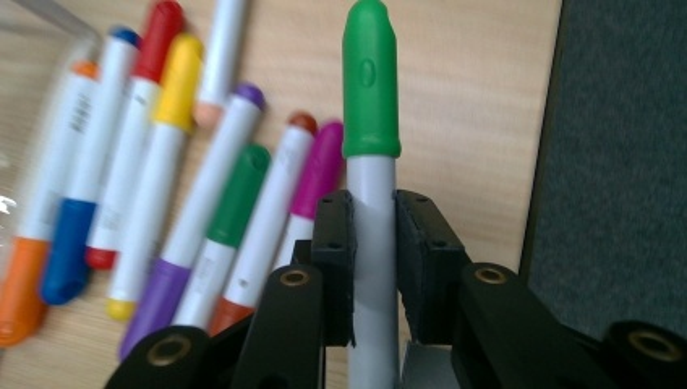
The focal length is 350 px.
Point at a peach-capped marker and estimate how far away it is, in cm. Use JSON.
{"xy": [238, 299], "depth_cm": 14.8}
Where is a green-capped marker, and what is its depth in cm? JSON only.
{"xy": [370, 81], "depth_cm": 9.3}
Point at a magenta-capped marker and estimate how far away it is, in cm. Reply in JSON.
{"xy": [321, 174], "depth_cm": 15.8}
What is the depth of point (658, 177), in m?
0.801
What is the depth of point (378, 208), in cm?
9.7
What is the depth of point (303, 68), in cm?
18.1
